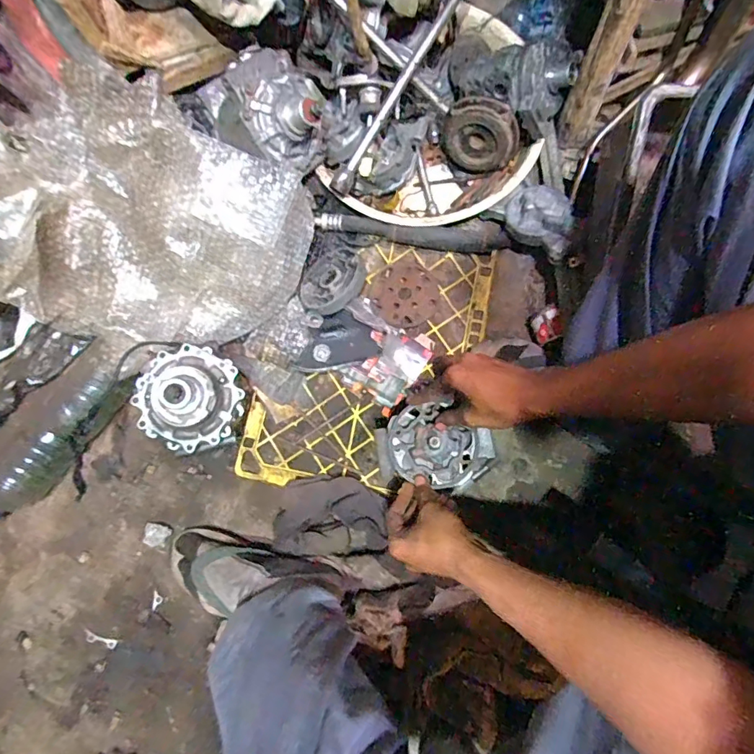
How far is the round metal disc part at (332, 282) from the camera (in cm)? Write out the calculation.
Endpoints: (300, 282), (364, 282)
Actual size ≈ 9.7 cm
Size in the image = 364 - 300 = 64 px
Focal length ≈ 470 px
Distance from the camera = focal length × actual size / size in the image = 470 × 9.7 / 64 = 71.2 cm
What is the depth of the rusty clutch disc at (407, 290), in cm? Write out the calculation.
Endpoints: (384, 268), (426, 323)
Actual size ≈ 10.7 cm
Size in the image = √((426 - 384)² + (323 - 268)²) = 69 px
Distance from the camera = focal length × actual size / size in the image = 470 × 10.7 / 69 = 72.9 cm
